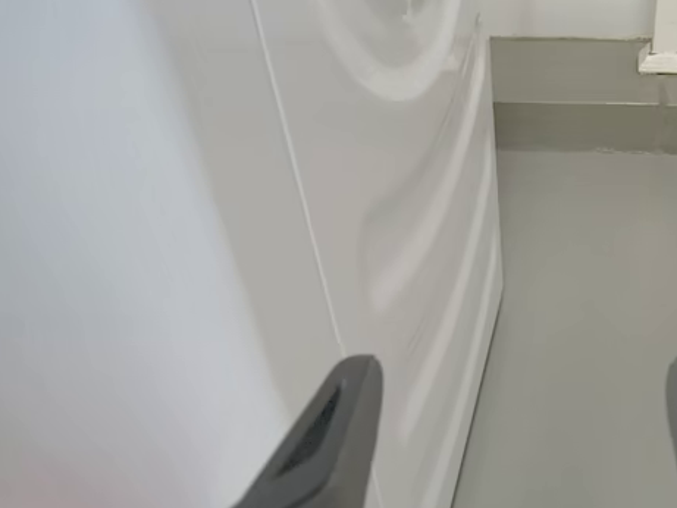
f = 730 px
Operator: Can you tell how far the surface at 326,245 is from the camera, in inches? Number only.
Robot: 11.6
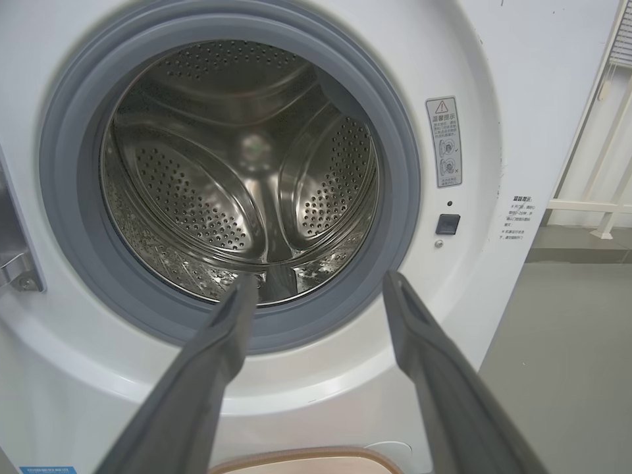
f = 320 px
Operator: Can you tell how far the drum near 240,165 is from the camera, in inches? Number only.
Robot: 24.9
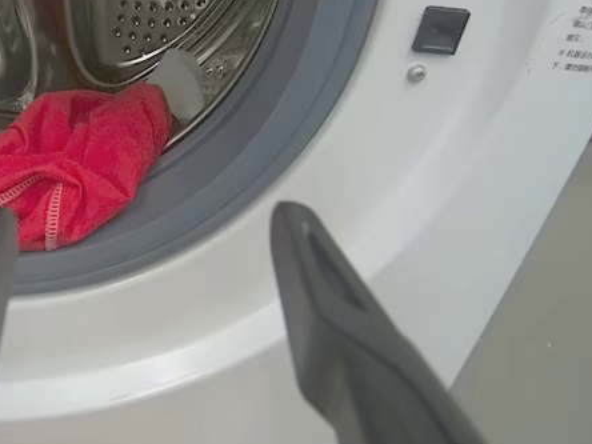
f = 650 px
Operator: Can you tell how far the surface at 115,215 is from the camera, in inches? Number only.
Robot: 13.6
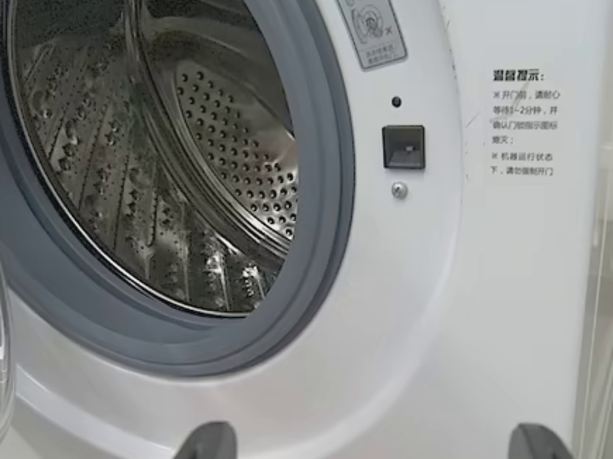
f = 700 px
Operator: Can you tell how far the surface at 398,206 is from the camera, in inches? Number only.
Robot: 15.3
